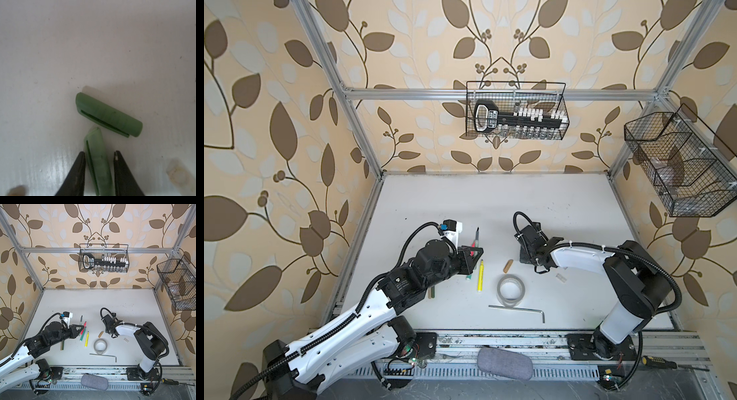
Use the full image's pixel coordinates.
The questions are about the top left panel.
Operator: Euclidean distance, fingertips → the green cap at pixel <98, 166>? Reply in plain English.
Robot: Something like 0.6 cm.
